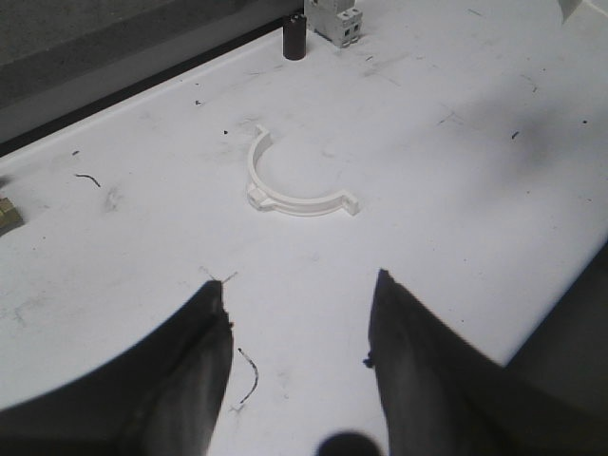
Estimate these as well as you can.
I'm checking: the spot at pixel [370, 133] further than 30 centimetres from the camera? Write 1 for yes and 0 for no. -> 1
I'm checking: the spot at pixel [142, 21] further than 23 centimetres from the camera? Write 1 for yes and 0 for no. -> 1
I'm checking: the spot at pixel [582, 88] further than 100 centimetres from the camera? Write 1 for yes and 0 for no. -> 0
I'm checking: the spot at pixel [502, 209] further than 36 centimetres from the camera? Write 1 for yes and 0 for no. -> 1
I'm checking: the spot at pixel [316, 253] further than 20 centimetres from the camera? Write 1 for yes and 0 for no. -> 1
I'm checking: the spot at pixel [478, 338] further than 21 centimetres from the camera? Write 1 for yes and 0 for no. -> 1
